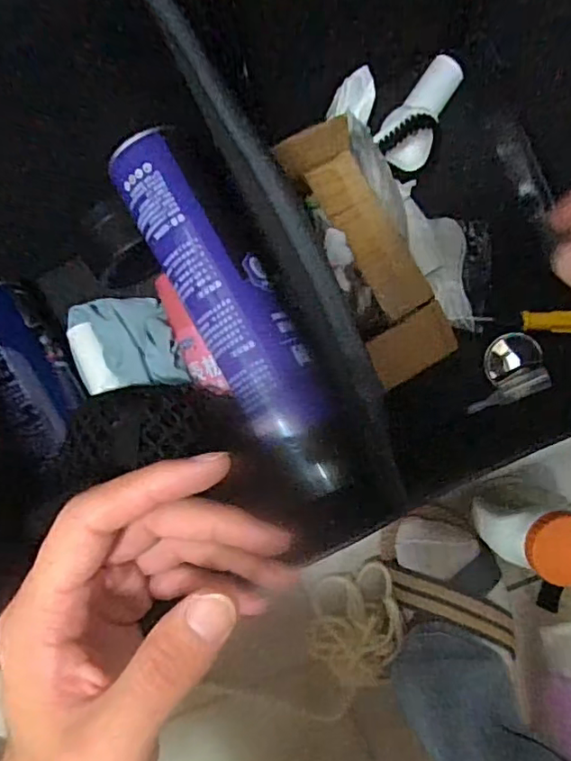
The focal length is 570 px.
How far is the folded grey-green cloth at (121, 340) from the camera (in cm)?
49.1
